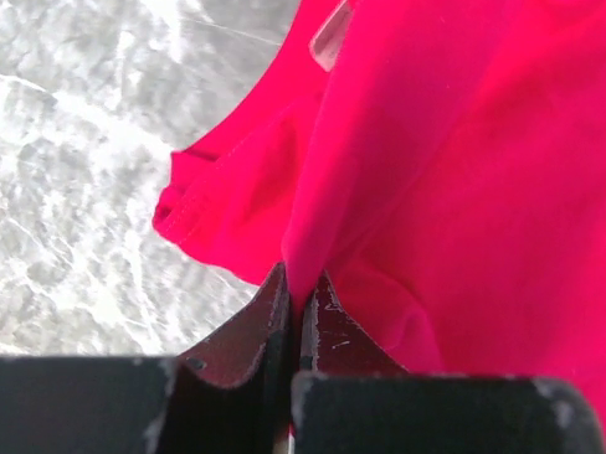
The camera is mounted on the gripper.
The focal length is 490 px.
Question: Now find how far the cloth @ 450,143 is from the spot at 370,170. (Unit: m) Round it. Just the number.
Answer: 0.04

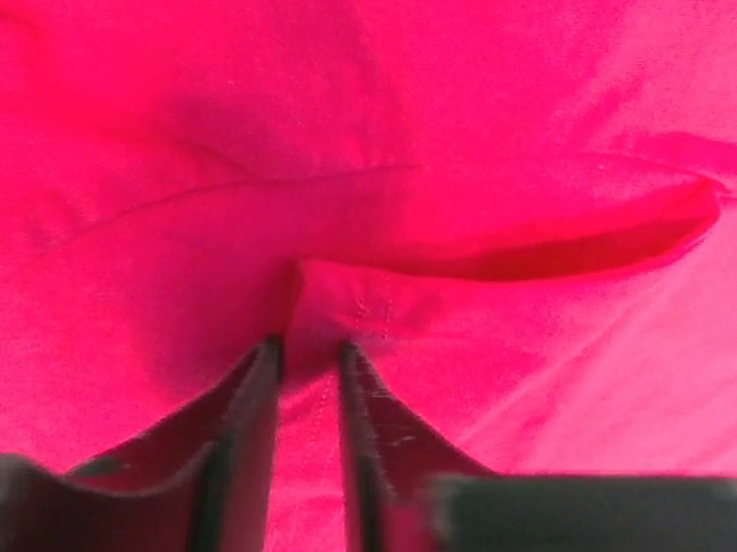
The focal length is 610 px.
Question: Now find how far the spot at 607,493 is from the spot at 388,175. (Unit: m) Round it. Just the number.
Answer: 0.11

